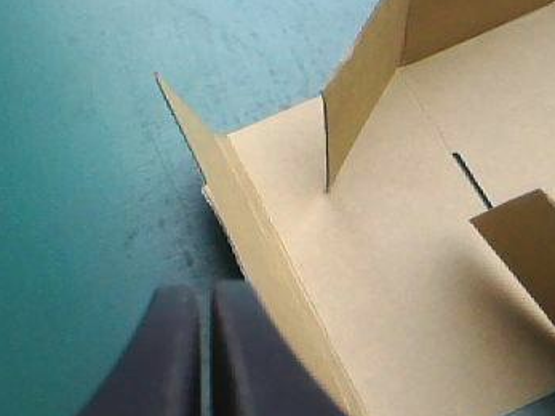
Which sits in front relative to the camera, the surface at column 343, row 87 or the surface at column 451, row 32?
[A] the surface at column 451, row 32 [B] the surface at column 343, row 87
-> [B] the surface at column 343, row 87
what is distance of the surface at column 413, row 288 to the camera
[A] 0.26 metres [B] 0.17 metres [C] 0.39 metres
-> [C] 0.39 metres
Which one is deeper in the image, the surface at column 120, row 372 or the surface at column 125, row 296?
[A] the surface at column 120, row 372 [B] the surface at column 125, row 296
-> [B] the surface at column 125, row 296
